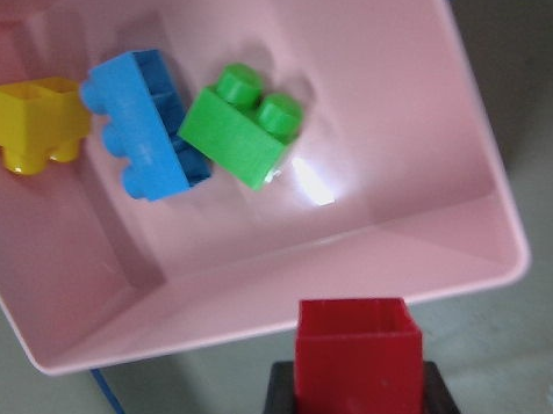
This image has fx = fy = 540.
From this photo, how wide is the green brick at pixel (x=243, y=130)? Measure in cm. Somewhere near 6.4 cm.
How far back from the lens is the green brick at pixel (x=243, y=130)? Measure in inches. It's 13.2 in away.
